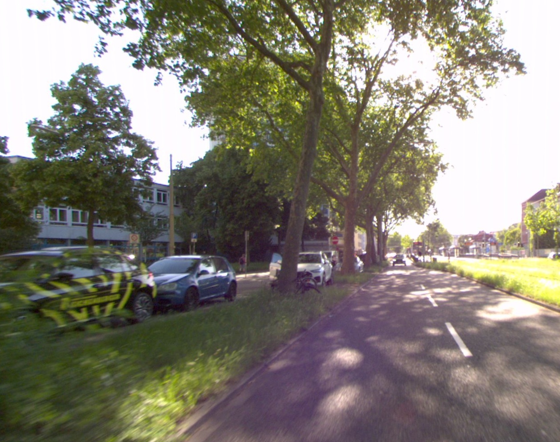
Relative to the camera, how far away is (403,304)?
12.4 metres

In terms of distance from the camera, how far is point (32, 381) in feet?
9.39

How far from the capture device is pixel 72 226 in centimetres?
5485

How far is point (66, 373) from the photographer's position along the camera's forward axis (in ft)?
9.35

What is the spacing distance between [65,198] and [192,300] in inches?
987

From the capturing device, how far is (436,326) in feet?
27.1

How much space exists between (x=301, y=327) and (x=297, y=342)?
479 millimetres

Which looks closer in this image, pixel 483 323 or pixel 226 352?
pixel 226 352

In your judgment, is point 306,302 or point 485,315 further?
point 306,302

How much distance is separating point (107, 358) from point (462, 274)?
22.6m

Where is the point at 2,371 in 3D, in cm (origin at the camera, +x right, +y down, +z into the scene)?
(-180, 106, 342)

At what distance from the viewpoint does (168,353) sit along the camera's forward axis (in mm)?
6227

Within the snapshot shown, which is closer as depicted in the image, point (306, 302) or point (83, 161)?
point (306, 302)

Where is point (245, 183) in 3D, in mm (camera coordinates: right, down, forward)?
(-2776, -3675, 44713)

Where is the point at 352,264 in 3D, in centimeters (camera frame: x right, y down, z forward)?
(449, 263, 2430)

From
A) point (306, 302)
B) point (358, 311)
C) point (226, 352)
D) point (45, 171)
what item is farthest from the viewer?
point (45, 171)

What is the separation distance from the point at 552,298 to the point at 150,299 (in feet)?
32.2

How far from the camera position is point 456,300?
41.2ft

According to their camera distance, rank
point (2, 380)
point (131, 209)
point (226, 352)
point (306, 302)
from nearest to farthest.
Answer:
point (2, 380)
point (226, 352)
point (306, 302)
point (131, 209)

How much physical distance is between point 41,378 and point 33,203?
3029 cm

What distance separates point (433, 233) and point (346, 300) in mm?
37990

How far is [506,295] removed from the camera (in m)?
12.9

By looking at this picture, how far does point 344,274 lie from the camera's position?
24.1 m
